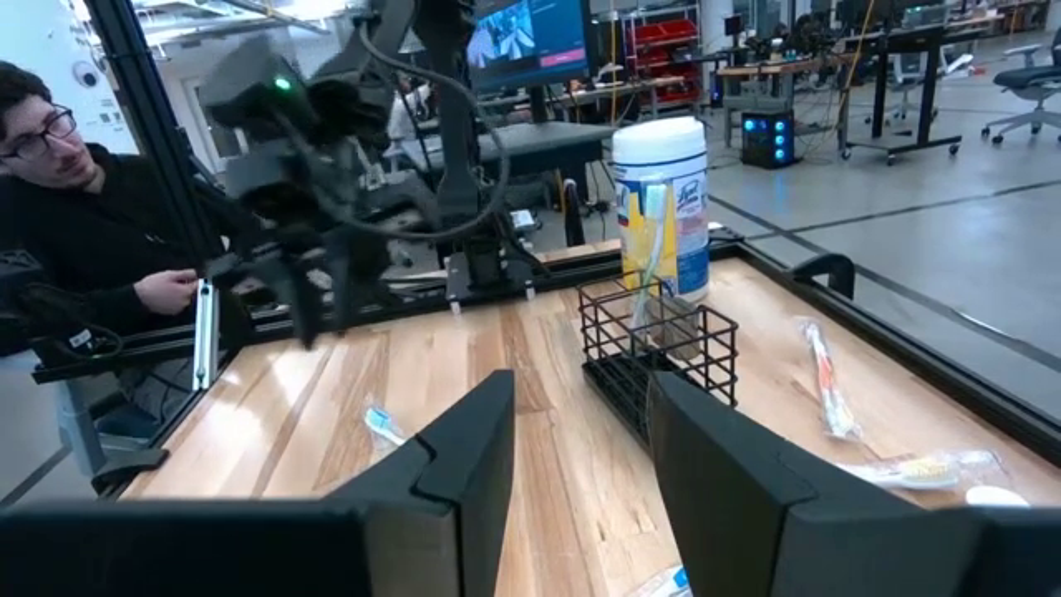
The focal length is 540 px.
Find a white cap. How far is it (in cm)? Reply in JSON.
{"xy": [668, 140], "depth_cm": 59.4}
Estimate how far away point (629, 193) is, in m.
0.62
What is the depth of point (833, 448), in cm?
40.3
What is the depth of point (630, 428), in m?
0.45
